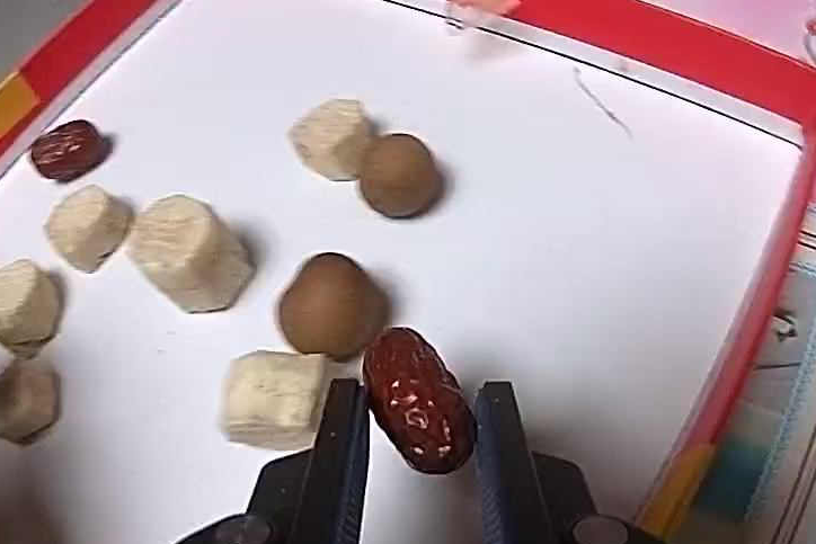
Q1. Someone facing the camera is told to glance toward the red-rimmed white tray at pixel (626, 153). With 12 o'clock straight ahead, should they glance nearer 3 o'clock or 9 o'clock?
A1. 9 o'clock

Q2. To shove the red-rimmed white tray at pixel (626, 153) toward the middle of the image, which side of it do you press on, right or left?
A2. right

